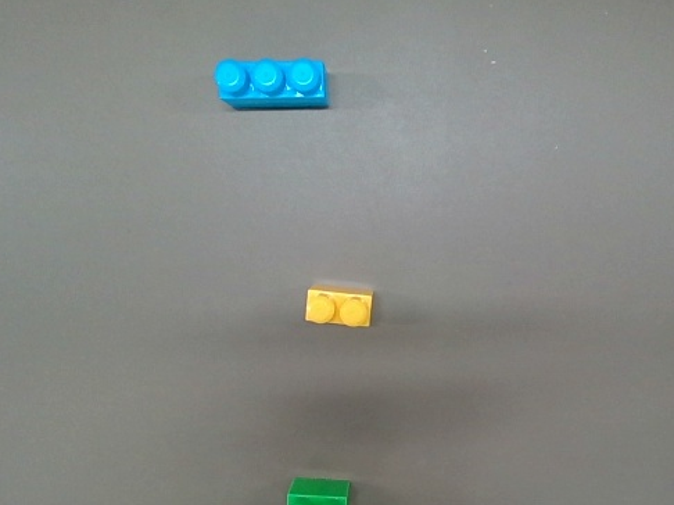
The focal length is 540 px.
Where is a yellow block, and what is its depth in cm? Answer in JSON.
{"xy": [341, 305], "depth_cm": 51.8}
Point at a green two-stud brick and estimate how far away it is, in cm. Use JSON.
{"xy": [321, 500], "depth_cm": 56.3}
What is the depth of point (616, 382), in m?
0.584
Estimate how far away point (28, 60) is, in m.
0.501
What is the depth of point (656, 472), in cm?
60.7
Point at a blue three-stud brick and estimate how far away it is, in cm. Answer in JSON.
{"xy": [250, 83], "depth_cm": 47.4}
